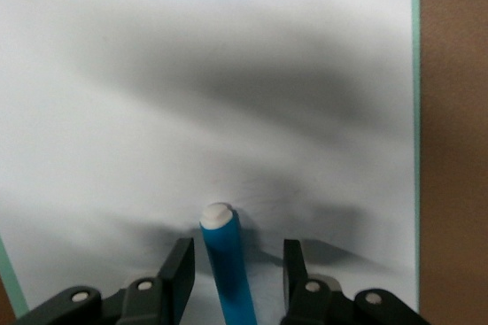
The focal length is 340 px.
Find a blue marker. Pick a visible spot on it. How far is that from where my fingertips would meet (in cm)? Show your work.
Where the fingertips would meet: pixel (240, 259), depth ≈ 16.4 cm
Blue marker: pixel (228, 276), depth ≈ 15.7 cm
Forward = object depth − fingertip depth = 15.7 − 16.4 = -0.7 cm
Right of the fingertips ≈ -0.5 cm
Down from the fingertips ≈ 0.5 cm
Total distance = √(forward² + right² + down²) = √((-0.7)² + (-0.5)² + 0.5²) = 1.0 cm
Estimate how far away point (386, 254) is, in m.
0.163
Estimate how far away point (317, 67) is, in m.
0.141
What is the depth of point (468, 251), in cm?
16.1
